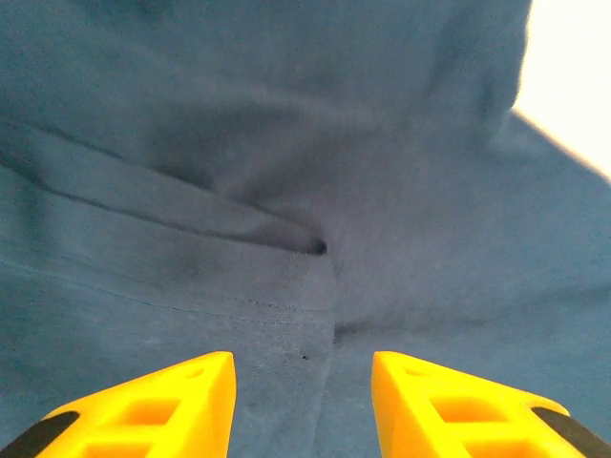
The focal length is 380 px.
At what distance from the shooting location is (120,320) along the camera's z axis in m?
0.13

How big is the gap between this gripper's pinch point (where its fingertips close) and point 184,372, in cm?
2.9

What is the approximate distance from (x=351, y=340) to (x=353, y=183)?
0.06 meters

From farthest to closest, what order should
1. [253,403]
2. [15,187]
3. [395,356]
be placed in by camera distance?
[253,403]
[15,187]
[395,356]

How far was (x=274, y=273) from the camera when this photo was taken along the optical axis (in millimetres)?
134

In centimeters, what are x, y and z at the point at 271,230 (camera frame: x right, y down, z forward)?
(-1.0, 0.0, 13.2)

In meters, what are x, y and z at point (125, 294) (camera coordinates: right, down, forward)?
(-0.059, 0.022, 0.126)

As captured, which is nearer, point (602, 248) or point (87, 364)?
point (87, 364)

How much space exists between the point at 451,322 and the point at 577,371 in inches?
2.65

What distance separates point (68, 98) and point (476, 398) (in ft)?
0.45

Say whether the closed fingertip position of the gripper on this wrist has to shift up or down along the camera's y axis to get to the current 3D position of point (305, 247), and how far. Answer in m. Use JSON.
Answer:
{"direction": "up", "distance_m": 0.029}

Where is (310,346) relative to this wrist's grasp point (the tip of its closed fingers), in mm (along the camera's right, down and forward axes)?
(3, 8, 47)

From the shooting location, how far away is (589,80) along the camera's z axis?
0.15 metres

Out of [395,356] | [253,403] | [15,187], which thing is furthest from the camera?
[253,403]

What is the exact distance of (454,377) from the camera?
0.07m

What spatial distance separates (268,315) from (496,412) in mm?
85

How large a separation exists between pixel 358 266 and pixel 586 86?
4.56 inches

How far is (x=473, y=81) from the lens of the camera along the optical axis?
13.8cm

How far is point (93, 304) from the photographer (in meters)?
0.12

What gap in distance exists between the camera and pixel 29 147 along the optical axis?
0.12m

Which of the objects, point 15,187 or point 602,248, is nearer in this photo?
point 15,187

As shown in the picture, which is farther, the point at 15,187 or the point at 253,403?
the point at 253,403

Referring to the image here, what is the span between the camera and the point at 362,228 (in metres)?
0.14

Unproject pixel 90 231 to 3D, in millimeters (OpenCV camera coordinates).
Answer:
(-69, 0, 122)

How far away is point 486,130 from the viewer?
14.1 cm

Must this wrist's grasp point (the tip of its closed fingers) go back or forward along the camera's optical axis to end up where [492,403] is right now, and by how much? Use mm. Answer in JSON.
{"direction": "back", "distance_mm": 27}

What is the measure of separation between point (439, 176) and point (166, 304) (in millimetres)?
109
